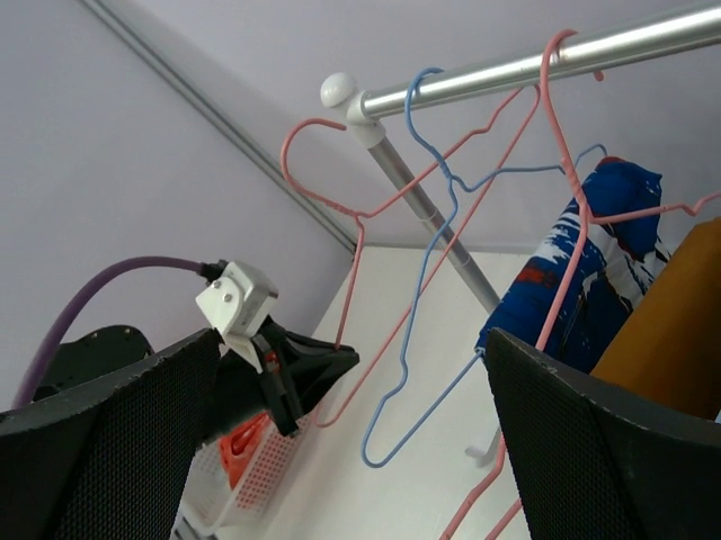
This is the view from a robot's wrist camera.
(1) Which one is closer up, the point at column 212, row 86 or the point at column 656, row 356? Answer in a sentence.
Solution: The point at column 656, row 356 is in front.
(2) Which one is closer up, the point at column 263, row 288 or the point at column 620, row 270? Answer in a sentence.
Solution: The point at column 263, row 288 is in front.
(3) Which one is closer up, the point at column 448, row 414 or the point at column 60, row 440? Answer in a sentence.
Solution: The point at column 60, row 440 is in front.
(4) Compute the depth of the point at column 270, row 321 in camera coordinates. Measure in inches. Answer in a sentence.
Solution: The depth is 13.8 inches.
